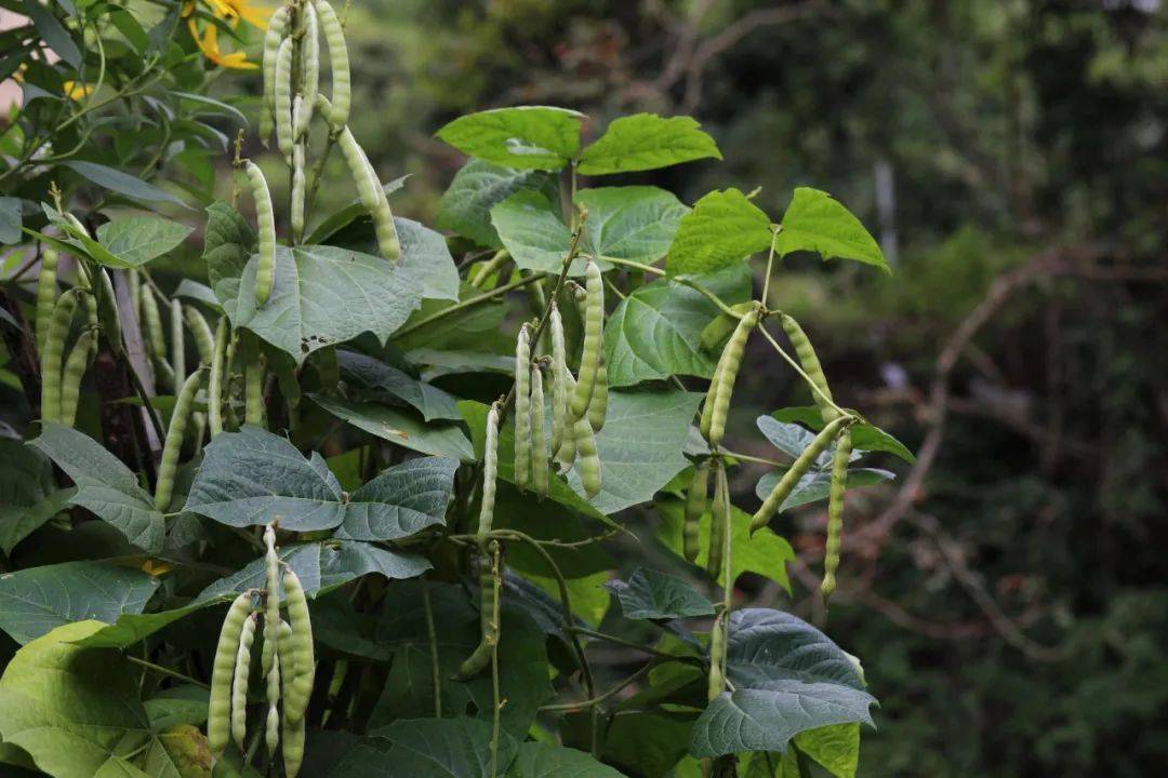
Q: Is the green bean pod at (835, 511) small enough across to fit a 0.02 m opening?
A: Yes.
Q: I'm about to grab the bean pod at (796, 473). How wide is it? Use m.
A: 0.010 m.
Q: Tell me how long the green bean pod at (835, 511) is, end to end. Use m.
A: 0.103 m.
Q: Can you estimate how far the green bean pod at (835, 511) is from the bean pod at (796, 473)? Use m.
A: 0.035 m.
